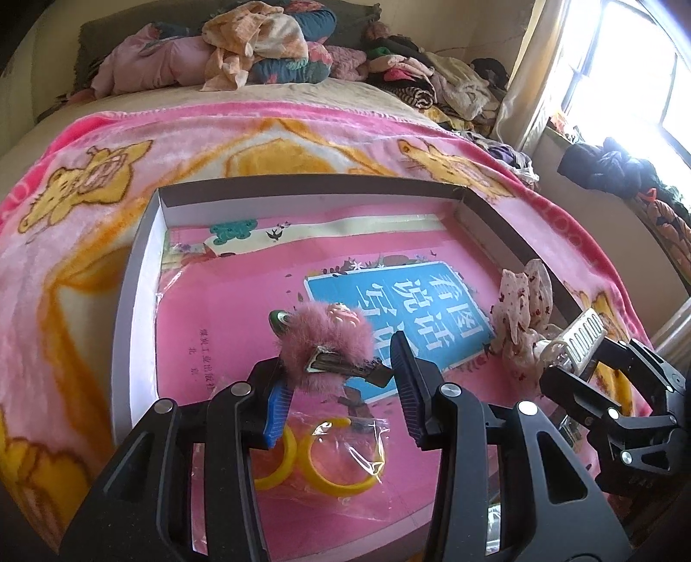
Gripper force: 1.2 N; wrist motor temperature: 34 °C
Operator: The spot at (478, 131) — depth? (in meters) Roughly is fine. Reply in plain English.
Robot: Roughly 1.36 m from the viewpoint.
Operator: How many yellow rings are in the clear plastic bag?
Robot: There are two yellow rings in the bag.
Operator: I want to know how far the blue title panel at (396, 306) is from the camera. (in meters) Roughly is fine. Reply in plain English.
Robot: The blue title panel at (396, 306) sits about 0.17 m away.
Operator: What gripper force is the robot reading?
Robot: The gripper force reads 1.2 N.
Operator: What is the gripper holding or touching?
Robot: It has a fluffy pink clip between its jaws.
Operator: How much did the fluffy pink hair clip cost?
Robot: Can't tell from the photo.
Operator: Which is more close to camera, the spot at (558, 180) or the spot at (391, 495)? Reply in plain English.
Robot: The closer one is the spot at (391, 495).
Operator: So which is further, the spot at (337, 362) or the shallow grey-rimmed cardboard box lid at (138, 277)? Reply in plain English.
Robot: My answer is the shallow grey-rimmed cardboard box lid.
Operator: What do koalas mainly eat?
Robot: Eucalyptus leaves.
